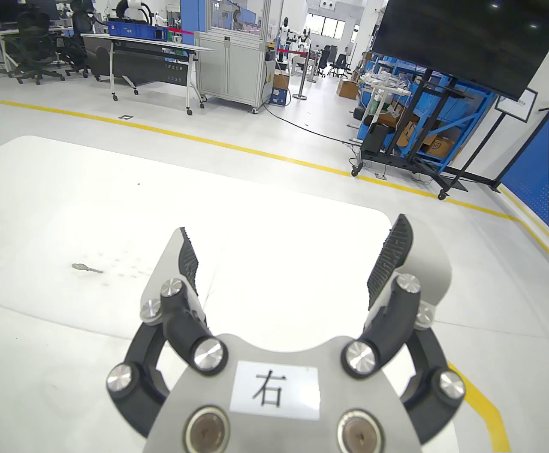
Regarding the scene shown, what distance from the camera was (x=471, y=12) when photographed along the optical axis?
128.3 centimetres

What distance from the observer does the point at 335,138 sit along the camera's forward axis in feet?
9.065

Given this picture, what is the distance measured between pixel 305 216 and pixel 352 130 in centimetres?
312.9

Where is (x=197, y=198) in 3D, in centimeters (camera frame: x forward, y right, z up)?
(46.7, -19.0, 4.1)

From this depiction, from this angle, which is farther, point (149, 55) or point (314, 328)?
point (149, 55)

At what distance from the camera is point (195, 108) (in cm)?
277.6

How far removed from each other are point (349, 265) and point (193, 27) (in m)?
3.598

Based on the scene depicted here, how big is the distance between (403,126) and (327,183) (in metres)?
1.037

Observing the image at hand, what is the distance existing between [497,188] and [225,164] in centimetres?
327.9

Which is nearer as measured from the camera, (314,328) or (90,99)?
(314,328)

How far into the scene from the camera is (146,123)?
2217 millimetres

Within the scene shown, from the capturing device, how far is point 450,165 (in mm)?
2685

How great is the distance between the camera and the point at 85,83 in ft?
9.587

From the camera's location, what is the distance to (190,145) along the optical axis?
2.059 meters

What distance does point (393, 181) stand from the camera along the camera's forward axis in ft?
7.343

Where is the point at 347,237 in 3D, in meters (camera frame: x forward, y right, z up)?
(0.449, 0.148, -0.046)

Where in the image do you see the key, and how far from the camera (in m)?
(86, 268), 0.295 m

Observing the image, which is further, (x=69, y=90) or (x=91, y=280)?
(x=69, y=90)
